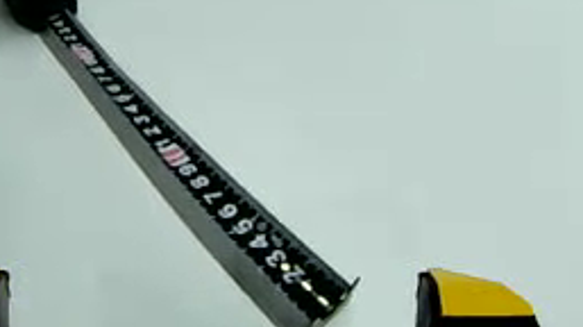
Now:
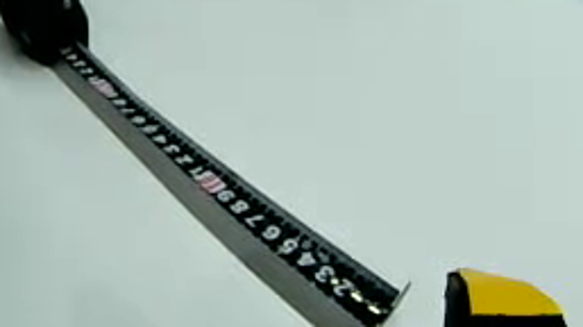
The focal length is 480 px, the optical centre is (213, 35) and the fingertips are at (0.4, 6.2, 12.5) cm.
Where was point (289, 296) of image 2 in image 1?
[240, 279]
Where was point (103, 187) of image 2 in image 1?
[74, 156]
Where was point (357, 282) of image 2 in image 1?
[308, 270]
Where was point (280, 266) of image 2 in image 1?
[230, 248]
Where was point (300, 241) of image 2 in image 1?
[255, 222]
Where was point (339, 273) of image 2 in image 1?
[290, 259]
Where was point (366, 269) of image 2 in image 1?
[318, 257]
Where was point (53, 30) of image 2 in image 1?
out of view
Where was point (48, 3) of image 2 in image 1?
out of view
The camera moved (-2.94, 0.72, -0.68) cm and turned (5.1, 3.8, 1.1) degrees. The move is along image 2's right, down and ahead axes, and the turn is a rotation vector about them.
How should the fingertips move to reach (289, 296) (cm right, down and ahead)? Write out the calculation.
Same point in image 1: (240, 279)
Lens distortion: too large to triangulate
Depth ≈ 17.3 cm
Right of the camera ≈ 3.1 cm
Down from the camera ≈ 10.6 cm
Offset = (right, down, depth) - fingertips = (3.1, 10.6, 17.3) - (0.4, 6.2, 12.5) = (2.7, 4.4, 4.8) cm
Between the fingers? no
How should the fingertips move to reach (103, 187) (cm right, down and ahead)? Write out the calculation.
Same point in image 1: (74, 156)
Lens distortion: small
With the camera's turn undone = (74, 156) rotated by (-5.1, -3.8, -1.1) degrees = (37, 209)
Disparity in x = 37 - 103 = -66 px
Pixels from centre = 37 - 213 = -176 px
Depth = (focal length × move right - pixels from centre × move ahead) / disparity = (480 × (-2.94) - (-176) × (-0.68)) / (-66) = (-1411.2 - 119.68) / (-66) = -1530.88 / (-66) = 23.2 cm
Right of the camera ≈ -5.6 cm
Down from the camera ≈ 7.7 cm
Offset = (right, down, depth) - fingertips = (-5.6, 7.7, 23.2) - (0.4, 6.2, 12.5) = (-6.0, 1.5, 10.7) cm
Between the fingers? no
